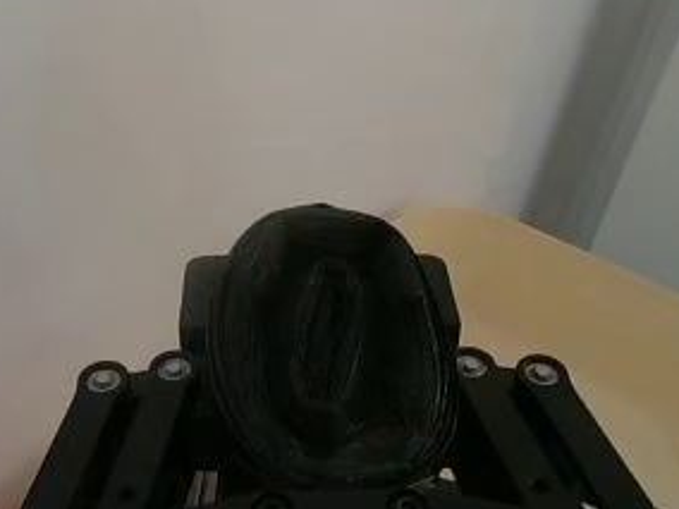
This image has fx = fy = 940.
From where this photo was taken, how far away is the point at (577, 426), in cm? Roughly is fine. roughly 14 cm
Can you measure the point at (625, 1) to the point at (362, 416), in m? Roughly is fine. roughly 0.77 m
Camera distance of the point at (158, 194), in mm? roughly 348 mm
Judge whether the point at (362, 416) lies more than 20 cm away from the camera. nope
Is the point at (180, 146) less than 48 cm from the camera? yep
